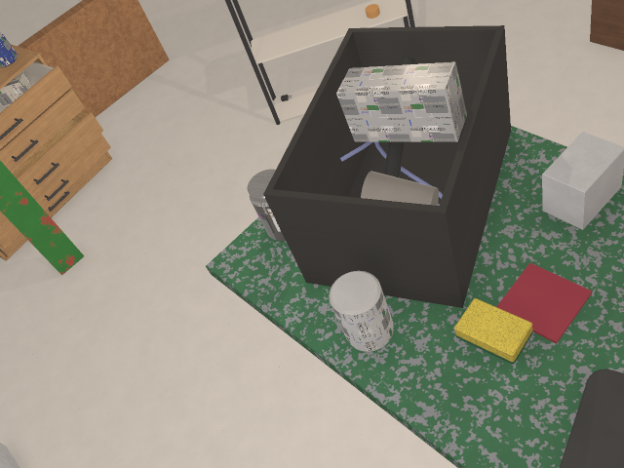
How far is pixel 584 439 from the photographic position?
81.3 centimetres

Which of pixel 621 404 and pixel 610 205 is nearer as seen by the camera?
pixel 621 404

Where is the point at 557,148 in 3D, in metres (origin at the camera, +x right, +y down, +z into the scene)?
(0.417, -0.145, 1.129)

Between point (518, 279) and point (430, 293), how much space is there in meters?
0.132

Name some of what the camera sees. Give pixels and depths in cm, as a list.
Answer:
- sponge (493, 331): 91.8 cm
- can (362, 310): 90.0 cm

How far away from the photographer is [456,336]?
954 mm

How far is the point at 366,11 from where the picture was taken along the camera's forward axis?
242.4 centimetres

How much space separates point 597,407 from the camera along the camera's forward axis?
0.833m

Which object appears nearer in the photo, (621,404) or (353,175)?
(621,404)

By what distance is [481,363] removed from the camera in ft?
3.027

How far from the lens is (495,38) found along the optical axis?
3.308 feet

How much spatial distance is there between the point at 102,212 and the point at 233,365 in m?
0.984

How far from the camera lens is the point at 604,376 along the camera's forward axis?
2.802 ft

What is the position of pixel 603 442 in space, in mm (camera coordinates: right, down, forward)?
(353, 253, 805)

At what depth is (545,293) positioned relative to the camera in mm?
956

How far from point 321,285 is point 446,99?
35.9cm

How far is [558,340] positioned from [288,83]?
2122 millimetres

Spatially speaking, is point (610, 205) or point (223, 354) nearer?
point (610, 205)
